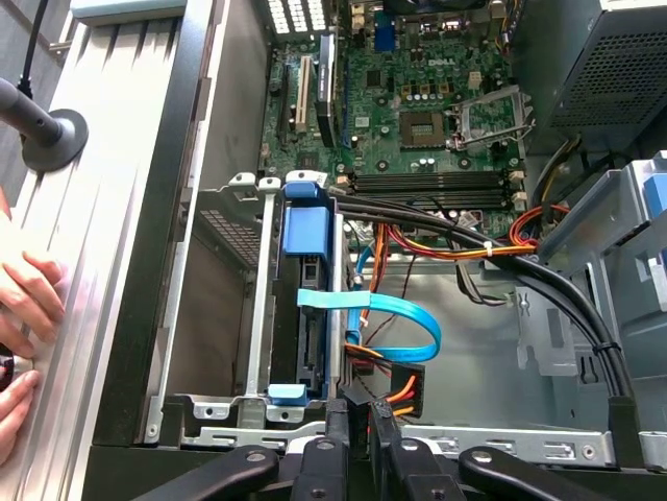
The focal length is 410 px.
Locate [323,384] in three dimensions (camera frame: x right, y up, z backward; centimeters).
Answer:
(-0.5, -6.4, -20.2)

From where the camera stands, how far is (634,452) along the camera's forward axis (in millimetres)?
157

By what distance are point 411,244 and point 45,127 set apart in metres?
0.421

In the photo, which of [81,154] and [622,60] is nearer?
[622,60]

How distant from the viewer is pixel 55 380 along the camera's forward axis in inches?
14.77

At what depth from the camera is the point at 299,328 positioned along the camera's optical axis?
206 mm

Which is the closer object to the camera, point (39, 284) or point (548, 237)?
point (548, 237)

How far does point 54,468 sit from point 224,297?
8.39 inches

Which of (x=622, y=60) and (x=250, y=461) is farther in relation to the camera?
(x=622, y=60)

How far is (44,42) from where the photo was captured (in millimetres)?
1586

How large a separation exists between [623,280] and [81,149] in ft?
1.768

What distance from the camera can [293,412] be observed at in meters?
0.187

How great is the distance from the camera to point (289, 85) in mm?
430

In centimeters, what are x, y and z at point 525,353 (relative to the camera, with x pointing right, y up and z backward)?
(13.0, -6.7, -27.8)

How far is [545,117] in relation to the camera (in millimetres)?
337

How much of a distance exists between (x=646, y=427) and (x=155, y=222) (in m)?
0.259

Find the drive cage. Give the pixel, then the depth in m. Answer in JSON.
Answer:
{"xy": [245, 303], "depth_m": 0.371}

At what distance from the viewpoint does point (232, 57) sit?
34.4cm
